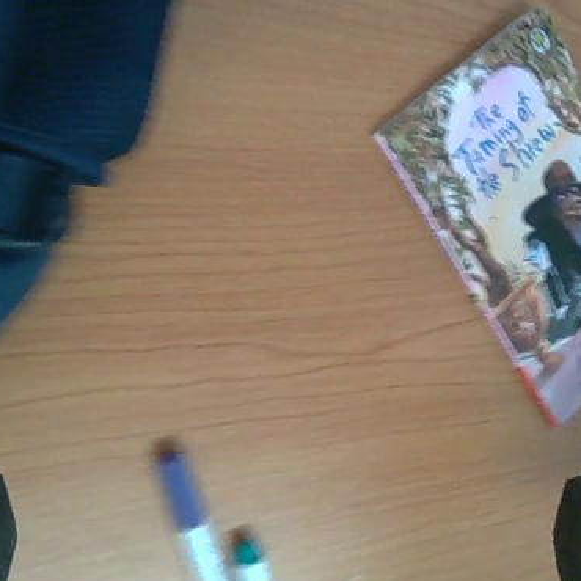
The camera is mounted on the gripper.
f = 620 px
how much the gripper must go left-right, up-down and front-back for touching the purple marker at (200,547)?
Left 34 mm, then down 130 mm, then forward 112 mm
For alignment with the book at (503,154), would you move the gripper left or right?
Right
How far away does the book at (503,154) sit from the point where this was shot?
328 mm
